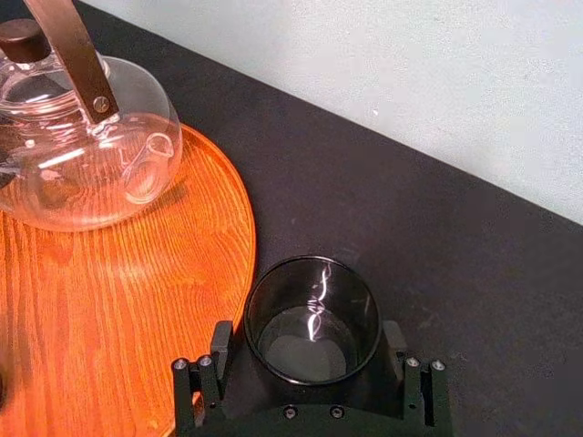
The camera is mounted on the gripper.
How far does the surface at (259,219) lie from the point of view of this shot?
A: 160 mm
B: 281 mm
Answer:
B: 281 mm
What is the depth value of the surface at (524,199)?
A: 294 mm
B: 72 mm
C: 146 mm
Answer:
A: 294 mm
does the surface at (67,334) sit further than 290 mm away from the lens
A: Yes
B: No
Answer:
B: No
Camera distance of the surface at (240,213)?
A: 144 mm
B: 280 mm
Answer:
B: 280 mm
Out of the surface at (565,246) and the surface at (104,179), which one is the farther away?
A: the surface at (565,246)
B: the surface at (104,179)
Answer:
A: the surface at (565,246)
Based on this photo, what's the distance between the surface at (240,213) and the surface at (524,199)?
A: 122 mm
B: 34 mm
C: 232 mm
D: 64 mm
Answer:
C: 232 mm
